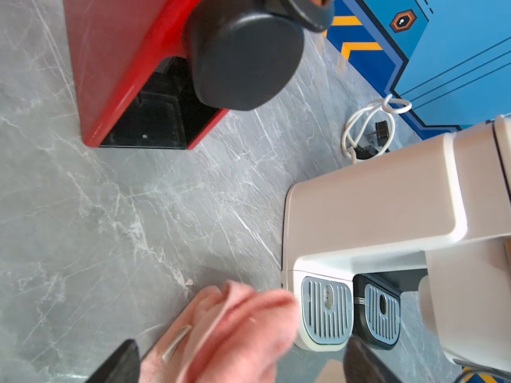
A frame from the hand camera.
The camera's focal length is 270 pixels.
fingertip-to-pink fluffy cloth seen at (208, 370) displacement: left by 2.5 cm, down by 10.1 cm, forward by 5.8 cm
shift to point the gripper at the red coffee machine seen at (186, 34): left by 2.7 cm, up by 9.5 cm
jaw tips to the red coffee machine forward along the tool axis: 8.6 cm
